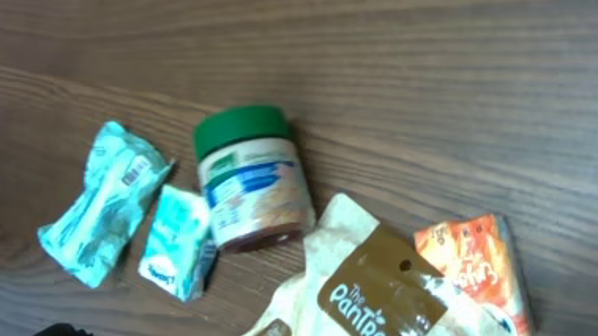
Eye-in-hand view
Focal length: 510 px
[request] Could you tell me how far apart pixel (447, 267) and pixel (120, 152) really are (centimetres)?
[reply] 28.5
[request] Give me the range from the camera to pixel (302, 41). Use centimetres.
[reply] 39.1
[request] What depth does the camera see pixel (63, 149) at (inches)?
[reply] 20.2
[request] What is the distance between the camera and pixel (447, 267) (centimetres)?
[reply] 29.0
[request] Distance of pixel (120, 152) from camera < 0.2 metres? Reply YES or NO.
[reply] NO
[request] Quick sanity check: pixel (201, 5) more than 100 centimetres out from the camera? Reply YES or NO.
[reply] NO
